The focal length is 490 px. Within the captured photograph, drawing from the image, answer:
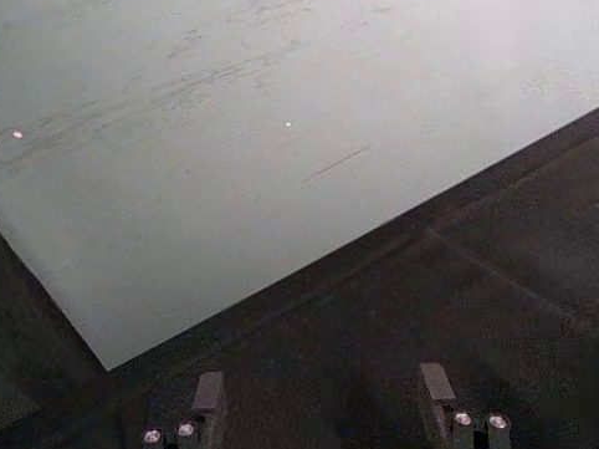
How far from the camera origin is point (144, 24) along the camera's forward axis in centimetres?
60.9

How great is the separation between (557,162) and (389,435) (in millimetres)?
294

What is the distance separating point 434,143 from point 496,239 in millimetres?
462

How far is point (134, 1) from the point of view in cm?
59.6

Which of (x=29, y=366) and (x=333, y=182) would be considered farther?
(x=333, y=182)

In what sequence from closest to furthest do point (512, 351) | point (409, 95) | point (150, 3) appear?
point (512, 351) → point (150, 3) → point (409, 95)

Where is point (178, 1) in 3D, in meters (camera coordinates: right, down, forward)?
(-0.156, -0.286, 0.611)

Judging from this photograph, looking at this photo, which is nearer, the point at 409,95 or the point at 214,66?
the point at 214,66

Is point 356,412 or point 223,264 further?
point 223,264

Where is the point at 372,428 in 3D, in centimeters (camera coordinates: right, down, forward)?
(4.2, 11.7, 28.8)

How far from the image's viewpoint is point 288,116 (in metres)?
0.715

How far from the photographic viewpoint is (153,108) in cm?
65.2

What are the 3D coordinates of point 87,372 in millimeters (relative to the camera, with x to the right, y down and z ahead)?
(-299, 208, 705)

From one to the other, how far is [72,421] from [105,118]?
0.388 meters

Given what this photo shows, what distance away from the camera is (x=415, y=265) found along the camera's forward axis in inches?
15.49

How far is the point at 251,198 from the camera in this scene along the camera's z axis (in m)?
0.744

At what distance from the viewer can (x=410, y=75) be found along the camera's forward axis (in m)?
0.755

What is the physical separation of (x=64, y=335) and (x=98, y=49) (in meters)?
0.387

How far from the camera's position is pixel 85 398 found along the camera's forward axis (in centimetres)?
41.7

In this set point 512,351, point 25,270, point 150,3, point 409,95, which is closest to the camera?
point 512,351

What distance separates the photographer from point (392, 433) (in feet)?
0.922

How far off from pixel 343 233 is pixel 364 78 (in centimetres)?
25.2

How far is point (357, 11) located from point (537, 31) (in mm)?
342
